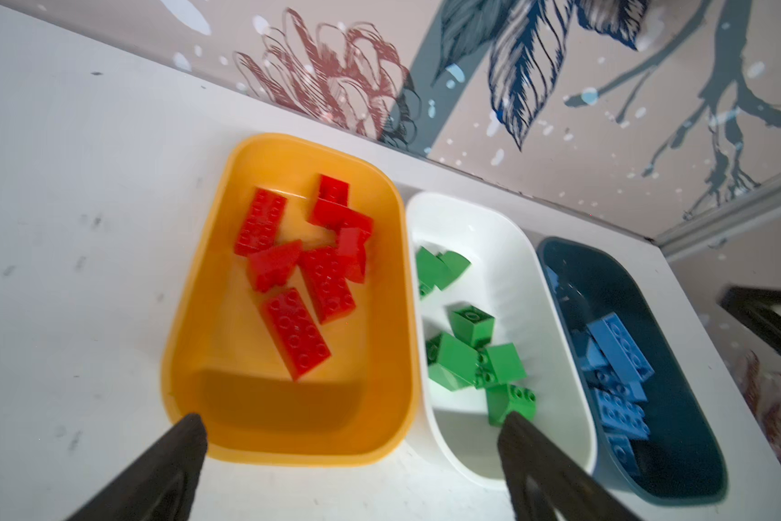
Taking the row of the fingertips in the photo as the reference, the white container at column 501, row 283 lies above it.
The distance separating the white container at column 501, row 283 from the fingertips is 12.9 in.
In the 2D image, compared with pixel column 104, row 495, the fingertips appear higher.
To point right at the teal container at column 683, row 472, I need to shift 13.1 in to the right and 9.1 in down.
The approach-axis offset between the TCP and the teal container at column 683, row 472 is 4.5 in.
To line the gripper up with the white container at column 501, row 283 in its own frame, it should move 7.3 in to the right and 4.3 in down.
